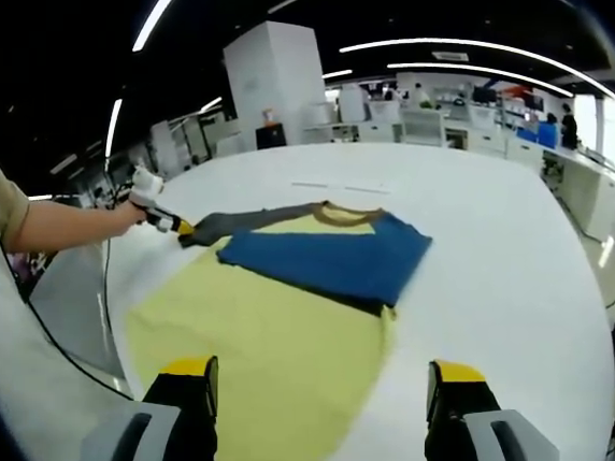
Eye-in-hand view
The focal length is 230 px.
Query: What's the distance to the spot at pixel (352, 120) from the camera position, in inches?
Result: The camera is 92.6 in from the spot at pixel (352, 120).
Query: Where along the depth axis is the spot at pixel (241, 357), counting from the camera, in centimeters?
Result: Its depth is about 19.9 cm.
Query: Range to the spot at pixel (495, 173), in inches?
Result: About 18.0 in from the camera.
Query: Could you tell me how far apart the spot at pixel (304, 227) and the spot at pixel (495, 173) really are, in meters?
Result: They're about 0.545 m apart.
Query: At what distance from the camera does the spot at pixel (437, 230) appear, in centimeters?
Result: Approximately 30.9 cm.
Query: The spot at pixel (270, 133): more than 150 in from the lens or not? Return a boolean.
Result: False
